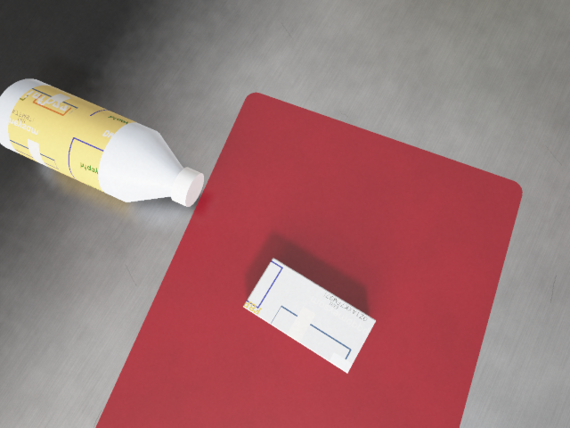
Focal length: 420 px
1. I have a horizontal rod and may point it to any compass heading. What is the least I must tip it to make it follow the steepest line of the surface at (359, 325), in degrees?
0
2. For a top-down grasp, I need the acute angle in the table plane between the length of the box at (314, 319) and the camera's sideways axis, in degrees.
31
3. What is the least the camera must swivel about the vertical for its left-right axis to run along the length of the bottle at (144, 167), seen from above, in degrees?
24
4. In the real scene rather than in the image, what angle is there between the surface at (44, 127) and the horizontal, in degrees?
15
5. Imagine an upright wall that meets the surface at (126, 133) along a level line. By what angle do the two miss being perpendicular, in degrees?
26
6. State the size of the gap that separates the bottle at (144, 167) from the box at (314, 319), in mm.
82
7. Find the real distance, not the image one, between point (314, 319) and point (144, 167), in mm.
176
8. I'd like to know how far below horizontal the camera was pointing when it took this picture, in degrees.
76
